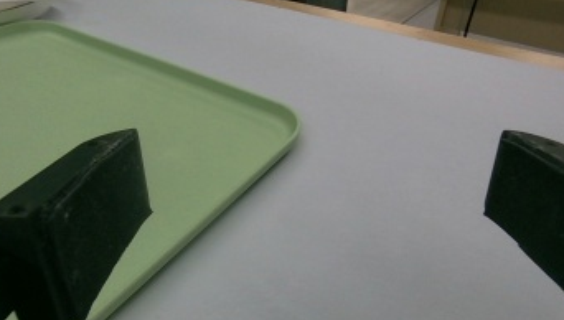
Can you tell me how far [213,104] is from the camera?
0.957 ft

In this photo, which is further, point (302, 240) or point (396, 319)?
point (302, 240)

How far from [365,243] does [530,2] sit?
1511 millimetres

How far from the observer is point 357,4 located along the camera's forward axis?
264.0cm

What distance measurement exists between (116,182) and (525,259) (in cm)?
19.4

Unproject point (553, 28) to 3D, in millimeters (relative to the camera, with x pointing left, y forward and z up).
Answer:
(-1006, 1267, 486)

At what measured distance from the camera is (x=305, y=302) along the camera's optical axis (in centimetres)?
16.4

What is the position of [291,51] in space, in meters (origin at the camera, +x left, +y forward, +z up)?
(-0.010, 0.390, 0.118)

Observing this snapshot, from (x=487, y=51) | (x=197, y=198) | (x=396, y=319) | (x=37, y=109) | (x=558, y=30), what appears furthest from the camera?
(x=558, y=30)

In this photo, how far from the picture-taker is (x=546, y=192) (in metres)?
0.077

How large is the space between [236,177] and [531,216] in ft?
0.552

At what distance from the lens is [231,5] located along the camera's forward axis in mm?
526

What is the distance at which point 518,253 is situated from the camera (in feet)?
0.591

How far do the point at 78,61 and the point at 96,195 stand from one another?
346mm

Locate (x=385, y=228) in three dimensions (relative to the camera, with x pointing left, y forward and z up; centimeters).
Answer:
(-5.7, 19.7, -3.8)

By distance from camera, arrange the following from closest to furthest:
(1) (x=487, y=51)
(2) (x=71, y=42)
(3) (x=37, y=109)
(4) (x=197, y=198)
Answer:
(4) (x=197, y=198) < (3) (x=37, y=109) < (2) (x=71, y=42) < (1) (x=487, y=51)

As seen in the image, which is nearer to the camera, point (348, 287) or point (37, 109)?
point (348, 287)

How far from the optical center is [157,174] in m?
0.229

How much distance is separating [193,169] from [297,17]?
33.0 cm

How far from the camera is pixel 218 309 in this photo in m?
0.164

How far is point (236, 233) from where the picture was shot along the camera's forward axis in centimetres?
19.7

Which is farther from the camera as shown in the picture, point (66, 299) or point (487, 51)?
point (487, 51)

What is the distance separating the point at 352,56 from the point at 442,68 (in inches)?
3.65
